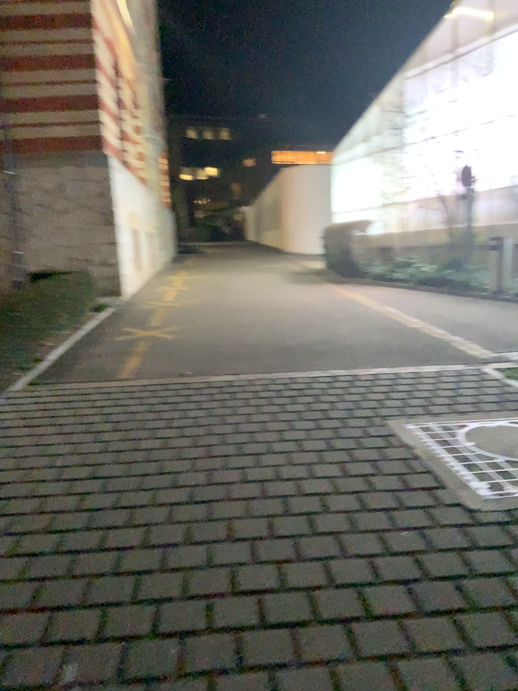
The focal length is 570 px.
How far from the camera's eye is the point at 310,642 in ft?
6.55

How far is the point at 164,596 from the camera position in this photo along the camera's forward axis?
2.26 meters

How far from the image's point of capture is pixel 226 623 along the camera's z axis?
2.10 metres

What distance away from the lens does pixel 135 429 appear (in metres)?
4.15

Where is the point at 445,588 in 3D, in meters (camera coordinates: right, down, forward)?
(0.74, 0.99, 2.28)

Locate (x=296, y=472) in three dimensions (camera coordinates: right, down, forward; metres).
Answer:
(0.23, 0.79, 3.40)

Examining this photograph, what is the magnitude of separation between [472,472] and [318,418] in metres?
1.28

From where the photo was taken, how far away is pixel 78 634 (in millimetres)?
2061

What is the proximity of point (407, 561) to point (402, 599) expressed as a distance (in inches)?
10.6

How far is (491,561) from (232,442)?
1856 millimetres

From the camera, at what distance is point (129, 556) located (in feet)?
8.37

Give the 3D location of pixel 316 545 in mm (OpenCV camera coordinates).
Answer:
(263, 942, 2613)

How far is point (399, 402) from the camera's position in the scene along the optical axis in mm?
4629

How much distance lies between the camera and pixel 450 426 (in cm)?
403

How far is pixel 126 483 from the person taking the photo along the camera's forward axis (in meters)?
3.29

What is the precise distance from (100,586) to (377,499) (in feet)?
4.79

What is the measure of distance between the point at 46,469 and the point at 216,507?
3.86 ft

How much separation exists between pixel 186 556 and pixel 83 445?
5.21 ft
